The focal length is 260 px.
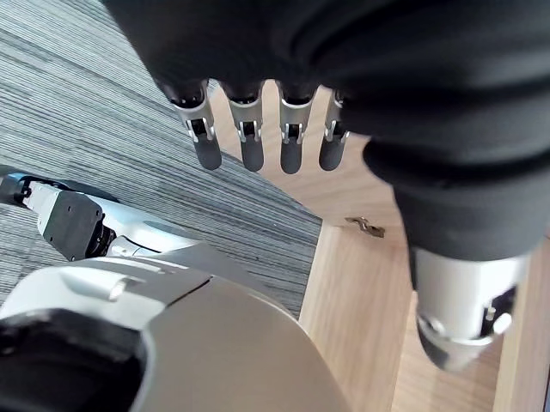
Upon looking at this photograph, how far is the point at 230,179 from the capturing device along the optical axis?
2.056 feet

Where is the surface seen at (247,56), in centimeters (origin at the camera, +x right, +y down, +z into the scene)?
(-0.8, -3.6, 6.0)

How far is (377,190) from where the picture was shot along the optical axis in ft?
1.441

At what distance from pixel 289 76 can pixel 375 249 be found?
29.61 inches

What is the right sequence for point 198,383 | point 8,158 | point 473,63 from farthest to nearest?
point 8,158 > point 198,383 > point 473,63

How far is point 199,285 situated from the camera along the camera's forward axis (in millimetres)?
94

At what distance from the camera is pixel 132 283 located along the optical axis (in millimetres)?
81

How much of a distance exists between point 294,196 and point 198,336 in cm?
57.2

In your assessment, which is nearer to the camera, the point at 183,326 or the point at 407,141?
the point at 407,141

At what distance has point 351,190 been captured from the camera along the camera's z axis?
1.578 feet

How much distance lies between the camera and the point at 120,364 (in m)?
0.064

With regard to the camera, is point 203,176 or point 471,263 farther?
point 203,176

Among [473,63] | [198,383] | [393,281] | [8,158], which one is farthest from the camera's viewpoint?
[393,281]

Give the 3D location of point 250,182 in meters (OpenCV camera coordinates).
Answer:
(-0.081, -0.078, 0.652)

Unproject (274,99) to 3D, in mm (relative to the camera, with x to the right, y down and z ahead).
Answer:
(-11, -150, 342)

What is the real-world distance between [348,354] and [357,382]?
0.291 ft

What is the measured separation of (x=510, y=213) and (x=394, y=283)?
0.827 metres

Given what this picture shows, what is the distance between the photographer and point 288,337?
0.310 feet

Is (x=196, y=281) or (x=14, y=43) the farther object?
(x=14, y=43)

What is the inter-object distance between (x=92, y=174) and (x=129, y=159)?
2.75 inches

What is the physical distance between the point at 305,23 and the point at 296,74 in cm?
1.4

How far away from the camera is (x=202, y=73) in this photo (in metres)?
0.071

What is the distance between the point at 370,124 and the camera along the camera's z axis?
5.1 cm
